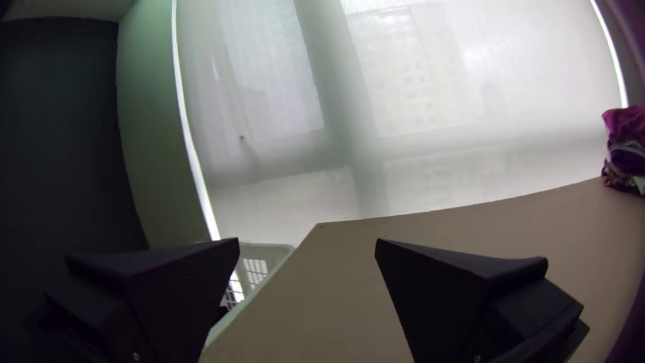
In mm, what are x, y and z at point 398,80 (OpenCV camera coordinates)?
(238, -273, 523)

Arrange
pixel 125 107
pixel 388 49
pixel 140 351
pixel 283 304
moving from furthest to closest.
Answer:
pixel 125 107 > pixel 388 49 > pixel 283 304 > pixel 140 351

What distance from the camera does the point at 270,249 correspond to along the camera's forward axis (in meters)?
0.55

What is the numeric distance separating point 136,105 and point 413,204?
46.72 inches

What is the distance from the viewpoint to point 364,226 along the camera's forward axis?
1.709 feet

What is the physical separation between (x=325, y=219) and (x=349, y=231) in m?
0.17

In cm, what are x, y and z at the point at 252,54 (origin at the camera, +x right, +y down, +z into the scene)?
(-16.4, -40.1, 61.2)

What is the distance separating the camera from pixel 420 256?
71mm

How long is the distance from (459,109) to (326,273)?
52.0 centimetres

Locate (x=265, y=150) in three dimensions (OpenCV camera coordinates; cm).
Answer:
(-12.2, -10.4, 67.6)

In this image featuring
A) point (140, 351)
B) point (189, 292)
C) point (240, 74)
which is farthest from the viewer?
point (240, 74)

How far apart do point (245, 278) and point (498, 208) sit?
2.200 feet

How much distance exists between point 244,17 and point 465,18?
0.67 meters

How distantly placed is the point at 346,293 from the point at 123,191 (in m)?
1.17

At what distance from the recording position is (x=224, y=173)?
0.74 metres

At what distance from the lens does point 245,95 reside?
65.1 centimetres

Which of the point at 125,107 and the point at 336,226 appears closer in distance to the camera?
the point at 336,226

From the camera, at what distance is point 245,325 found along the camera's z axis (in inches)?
10.68

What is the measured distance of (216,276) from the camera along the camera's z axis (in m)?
0.08

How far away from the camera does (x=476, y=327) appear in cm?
4.0

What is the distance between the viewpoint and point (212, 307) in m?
0.08

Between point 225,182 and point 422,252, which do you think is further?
point 225,182

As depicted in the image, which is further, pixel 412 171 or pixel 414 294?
pixel 412 171
